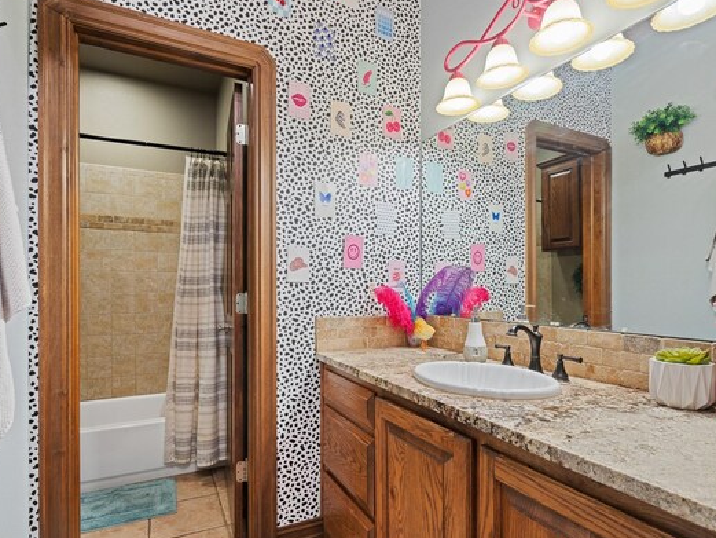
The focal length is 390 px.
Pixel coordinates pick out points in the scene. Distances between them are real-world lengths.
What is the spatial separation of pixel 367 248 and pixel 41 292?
1.30 meters

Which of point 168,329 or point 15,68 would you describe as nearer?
point 15,68

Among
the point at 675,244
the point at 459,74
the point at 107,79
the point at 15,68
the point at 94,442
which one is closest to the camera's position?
the point at 675,244

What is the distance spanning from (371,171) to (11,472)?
1817mm

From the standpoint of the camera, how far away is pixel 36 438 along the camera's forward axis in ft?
4.35

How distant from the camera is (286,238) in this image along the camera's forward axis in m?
1.75

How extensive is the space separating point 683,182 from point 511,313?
74cm

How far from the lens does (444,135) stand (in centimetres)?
199

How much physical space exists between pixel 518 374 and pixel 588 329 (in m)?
0.28

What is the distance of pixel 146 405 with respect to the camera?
2.72 meters

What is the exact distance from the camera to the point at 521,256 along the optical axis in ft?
5.39

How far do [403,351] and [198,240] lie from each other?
1.48m

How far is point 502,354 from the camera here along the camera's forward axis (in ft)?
5.27

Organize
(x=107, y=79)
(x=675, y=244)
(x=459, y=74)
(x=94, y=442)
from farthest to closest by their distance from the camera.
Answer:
(x=107, y=79)
(x=94, y=442)
(x=459, y=74)
(x=675, y=244)

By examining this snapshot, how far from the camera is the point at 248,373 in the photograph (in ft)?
5.73

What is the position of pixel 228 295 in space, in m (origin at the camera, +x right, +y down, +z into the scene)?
(-0.72, 0.15, 2.18)

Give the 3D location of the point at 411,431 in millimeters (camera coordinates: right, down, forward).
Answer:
(153, 465, 1123)

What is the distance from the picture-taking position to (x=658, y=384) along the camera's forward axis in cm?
99

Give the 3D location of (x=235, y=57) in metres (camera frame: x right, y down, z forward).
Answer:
(-0.51, -0.89, 1.66)

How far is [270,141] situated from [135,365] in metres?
2.09

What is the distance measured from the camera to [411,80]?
2116 mm

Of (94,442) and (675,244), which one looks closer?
(675,244)

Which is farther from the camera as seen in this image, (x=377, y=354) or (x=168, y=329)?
(x=168, y=329)
